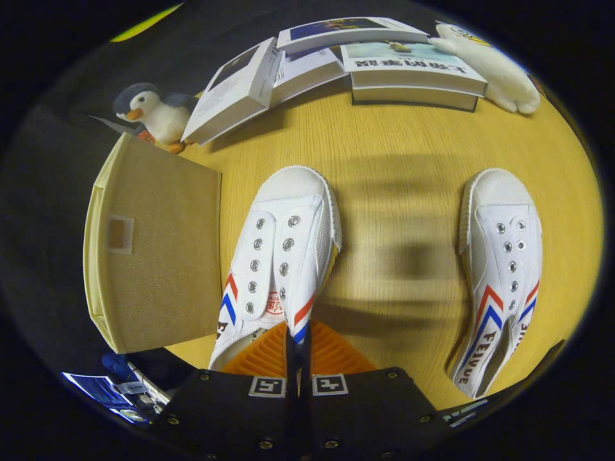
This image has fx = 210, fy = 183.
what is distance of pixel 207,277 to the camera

That's 243 mm.

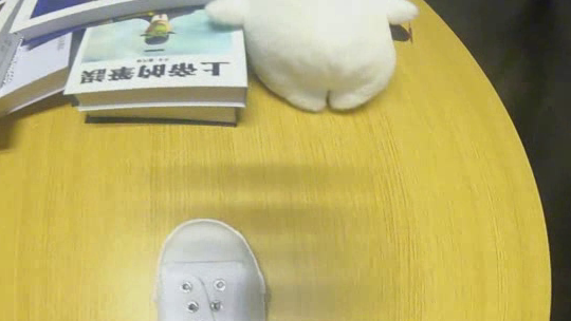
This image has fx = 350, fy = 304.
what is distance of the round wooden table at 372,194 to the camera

That's 345 mm.

